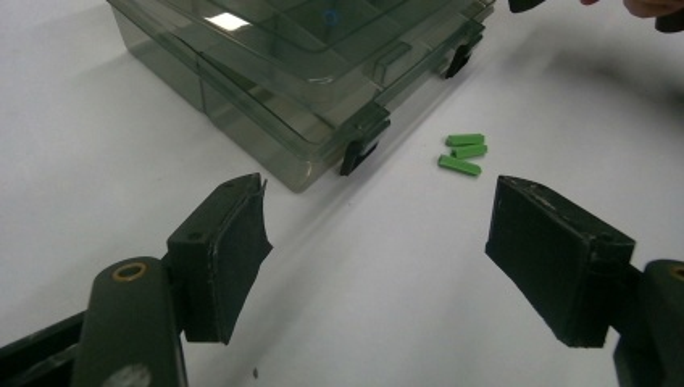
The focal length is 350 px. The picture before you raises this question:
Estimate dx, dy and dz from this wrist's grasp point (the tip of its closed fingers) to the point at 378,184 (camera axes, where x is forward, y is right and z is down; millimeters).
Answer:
(71, 9, -7)

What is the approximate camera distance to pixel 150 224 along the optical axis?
0.144 metres

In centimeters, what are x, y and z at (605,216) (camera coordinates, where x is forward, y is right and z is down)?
(21.1, 16.0, 1.4)

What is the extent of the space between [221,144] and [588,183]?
222 millimetres

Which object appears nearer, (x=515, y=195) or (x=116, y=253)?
(x=515, y=195)

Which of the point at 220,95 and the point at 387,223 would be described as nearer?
the point at 220,95

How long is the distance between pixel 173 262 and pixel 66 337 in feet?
0.067

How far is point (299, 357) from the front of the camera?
13.3 centimetres

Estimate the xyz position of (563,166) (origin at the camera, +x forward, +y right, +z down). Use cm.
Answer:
(22.5, 14.3, -1.7)

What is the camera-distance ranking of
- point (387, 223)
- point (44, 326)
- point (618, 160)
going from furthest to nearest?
point (618, 160), point (387, 223), point (44, 326)

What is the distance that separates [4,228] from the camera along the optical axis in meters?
0.130

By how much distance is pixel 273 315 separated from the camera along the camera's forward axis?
13.8 centimetres

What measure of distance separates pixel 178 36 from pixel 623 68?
1.186 ft

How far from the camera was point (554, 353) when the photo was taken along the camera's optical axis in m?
0.159

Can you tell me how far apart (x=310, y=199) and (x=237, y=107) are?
53mm

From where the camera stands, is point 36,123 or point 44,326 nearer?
point 44,326

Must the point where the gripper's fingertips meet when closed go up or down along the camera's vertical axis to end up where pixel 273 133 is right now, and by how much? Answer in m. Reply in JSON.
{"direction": "up", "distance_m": 0.026}

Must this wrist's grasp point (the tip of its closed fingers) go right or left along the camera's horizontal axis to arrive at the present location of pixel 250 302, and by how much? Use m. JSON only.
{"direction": "left", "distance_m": 0.046}

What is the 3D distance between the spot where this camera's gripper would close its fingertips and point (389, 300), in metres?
0.061

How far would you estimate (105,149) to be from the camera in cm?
15.6

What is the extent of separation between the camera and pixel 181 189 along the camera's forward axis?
0.508ft

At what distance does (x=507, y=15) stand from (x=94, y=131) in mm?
329

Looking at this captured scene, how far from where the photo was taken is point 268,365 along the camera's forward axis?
12.9 centimetres

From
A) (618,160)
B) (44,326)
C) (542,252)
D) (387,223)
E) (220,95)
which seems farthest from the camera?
(618,160)

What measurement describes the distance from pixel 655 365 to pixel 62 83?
0.765 feet

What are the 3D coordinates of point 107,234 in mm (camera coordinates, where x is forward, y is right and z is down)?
(138, -93, 16)

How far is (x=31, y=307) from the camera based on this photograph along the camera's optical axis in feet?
0.394
